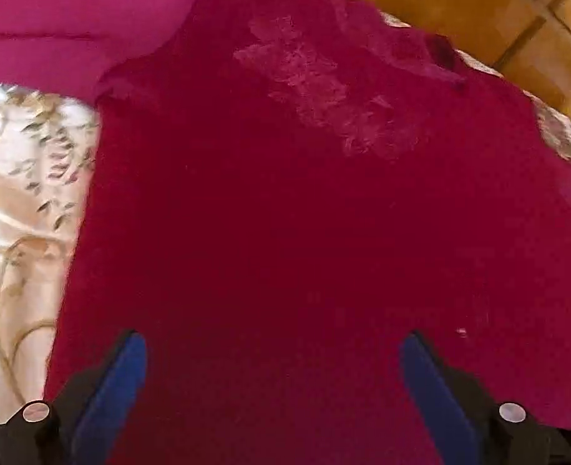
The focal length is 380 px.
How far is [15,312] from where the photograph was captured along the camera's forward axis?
0.121 meters

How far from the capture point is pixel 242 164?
18.8cm

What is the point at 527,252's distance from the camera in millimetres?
247

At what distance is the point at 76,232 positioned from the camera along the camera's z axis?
14.9cm

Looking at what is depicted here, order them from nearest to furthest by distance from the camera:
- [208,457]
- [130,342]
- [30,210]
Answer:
1. [130,342]
2. [208,457]
3. [30,210]

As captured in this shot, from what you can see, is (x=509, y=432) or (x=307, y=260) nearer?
(x=509, y=432)

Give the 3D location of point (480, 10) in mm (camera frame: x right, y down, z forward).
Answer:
(291, -328, 449)

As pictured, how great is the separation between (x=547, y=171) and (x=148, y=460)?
0.410m

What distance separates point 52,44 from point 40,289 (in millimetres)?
154

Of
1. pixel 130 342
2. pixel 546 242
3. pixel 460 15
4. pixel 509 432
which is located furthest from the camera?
pixel 460 15

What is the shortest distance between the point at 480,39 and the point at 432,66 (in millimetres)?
281

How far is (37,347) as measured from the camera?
4.66 inches

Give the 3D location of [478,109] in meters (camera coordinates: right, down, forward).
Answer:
(0.182, -0.116, 0.317)

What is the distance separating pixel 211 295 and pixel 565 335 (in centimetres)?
25.4

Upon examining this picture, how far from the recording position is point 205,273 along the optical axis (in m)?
0.153

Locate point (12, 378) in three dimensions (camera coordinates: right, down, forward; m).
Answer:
(-0.100, 0.054, 0.108)

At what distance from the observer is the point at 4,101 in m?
0.165

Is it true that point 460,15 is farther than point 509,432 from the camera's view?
Yes

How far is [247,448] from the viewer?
0.126 meters

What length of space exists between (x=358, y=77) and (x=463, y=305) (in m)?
0.174

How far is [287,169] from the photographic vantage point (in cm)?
19.8

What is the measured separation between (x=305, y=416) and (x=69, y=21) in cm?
26.1

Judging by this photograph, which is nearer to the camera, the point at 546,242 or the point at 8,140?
the point at 8,140
